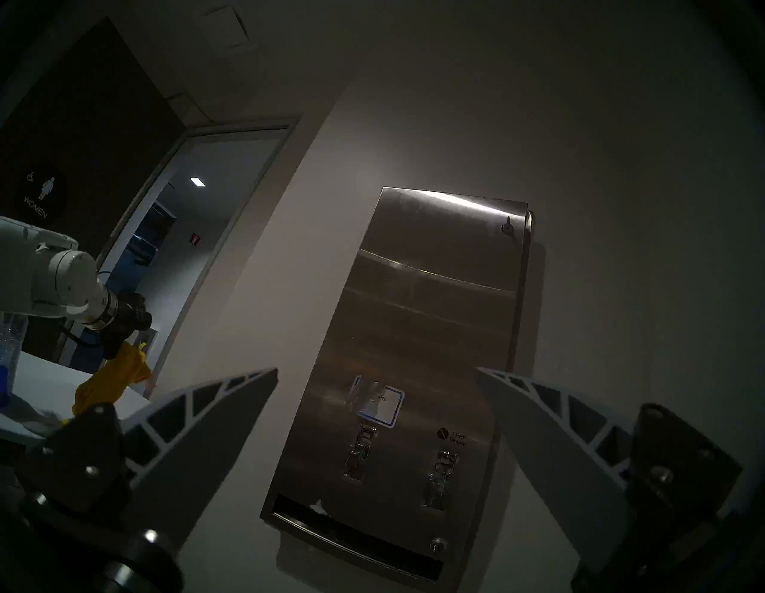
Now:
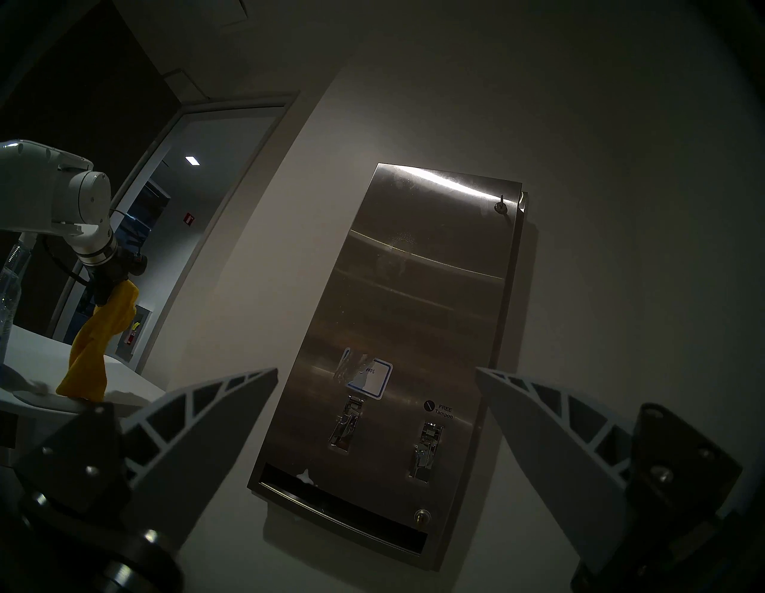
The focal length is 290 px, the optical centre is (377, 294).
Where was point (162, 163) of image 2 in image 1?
[168, 185]
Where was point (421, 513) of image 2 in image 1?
[437, 542]
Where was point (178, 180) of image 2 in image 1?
[184, 201]
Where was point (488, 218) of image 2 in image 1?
[496, 238]
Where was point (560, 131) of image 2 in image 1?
[563, 148]
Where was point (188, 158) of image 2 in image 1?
[193, 180]
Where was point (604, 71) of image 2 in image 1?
[604, 84]
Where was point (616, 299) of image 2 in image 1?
[626, 316]
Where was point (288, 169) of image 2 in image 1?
[293, 194]
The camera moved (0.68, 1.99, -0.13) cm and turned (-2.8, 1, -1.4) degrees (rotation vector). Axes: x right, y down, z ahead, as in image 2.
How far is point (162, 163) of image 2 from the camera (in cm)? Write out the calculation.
In image 1: (168, 185)
Lens distortion: too large to triangulate
Depth: about 293.5 cm
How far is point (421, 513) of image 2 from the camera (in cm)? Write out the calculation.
In image 1: (437, 542)
Lens distortion: too large to triangulate
Depth: about 37.0 cm
